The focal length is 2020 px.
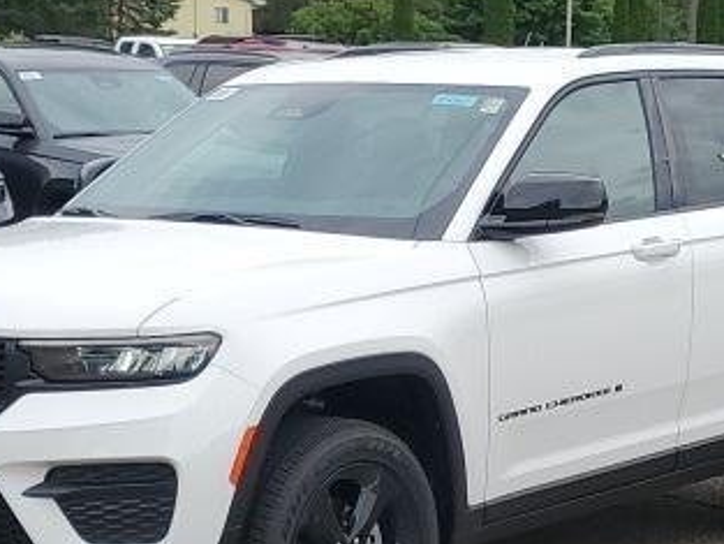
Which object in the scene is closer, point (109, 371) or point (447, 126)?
point (109, 371)

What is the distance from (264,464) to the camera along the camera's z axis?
202 inches

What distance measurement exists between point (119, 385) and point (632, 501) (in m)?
2.14

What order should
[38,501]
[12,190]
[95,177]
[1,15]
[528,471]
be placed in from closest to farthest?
[38,501] < [528,471] < [95,177] < [12,190] < [1,15]

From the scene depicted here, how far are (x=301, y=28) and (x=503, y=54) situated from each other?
72.7m

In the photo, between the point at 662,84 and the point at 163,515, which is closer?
the point at 163,515

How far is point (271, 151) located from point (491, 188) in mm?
811

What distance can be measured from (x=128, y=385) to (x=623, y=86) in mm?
2360

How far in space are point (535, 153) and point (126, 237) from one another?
1.26 m

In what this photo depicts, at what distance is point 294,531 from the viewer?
5.10 metres

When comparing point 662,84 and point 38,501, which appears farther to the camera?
point 662,84

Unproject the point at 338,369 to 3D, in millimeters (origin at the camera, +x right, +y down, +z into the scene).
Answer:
(-60, 252, 5243)

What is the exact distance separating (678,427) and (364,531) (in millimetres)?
1570

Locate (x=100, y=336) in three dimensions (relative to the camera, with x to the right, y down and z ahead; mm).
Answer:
(-627, 156, 4872)

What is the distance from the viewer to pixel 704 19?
6463 centimetres

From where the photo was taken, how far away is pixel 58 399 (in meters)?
4.88

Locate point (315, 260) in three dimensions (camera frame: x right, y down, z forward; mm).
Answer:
(-124, -31, 5440)

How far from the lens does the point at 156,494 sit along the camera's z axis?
16.0ft

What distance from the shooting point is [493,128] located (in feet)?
19.9

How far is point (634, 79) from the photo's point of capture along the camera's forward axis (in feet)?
21.7

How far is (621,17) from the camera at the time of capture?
6389 centimetres

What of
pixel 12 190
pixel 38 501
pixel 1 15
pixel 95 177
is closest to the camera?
pixel 38 501

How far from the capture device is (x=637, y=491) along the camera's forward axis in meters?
6.39
